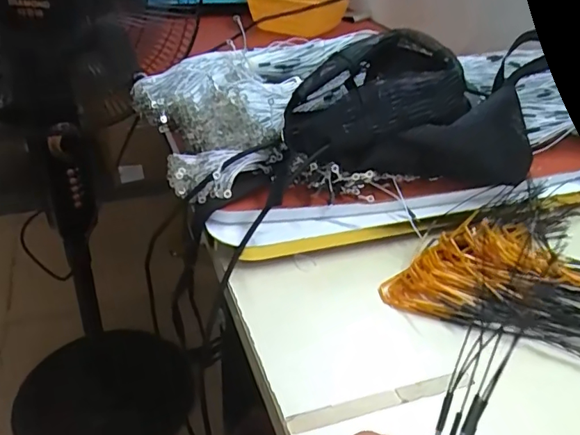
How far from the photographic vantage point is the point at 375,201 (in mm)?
533

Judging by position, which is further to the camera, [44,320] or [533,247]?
[44,320]

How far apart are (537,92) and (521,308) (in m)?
0.336

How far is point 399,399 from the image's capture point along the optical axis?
382 mm

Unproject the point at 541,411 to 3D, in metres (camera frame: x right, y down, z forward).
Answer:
(0.183, 0.142, 0.379)

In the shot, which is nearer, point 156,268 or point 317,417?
point 317,417

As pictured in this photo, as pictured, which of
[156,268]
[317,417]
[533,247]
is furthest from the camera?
[156,268]

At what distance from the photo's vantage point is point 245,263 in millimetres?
496

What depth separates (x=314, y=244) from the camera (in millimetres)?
509

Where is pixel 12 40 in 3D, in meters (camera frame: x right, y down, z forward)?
(-0.353, -0.225, 0.661)

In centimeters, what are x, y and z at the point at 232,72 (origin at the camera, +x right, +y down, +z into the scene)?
(-6.8, -17.3, 61.9)

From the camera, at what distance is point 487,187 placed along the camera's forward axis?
565mm

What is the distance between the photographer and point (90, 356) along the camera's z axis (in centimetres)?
122.4

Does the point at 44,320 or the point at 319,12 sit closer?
the point at 319,12

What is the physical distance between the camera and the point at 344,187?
532mm

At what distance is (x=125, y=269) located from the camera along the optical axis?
140.0 cm

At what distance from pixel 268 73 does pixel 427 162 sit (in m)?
0.241

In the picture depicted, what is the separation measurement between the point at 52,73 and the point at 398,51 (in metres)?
0.484

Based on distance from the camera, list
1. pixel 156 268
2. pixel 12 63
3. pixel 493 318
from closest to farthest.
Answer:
pixel 493 318 → pixel 12 63 → pixel 156 268

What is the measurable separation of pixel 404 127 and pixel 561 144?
0.249 meters

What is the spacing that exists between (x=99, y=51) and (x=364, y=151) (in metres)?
0.406

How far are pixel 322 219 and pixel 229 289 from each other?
12.0 cm

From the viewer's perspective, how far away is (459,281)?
0.466m
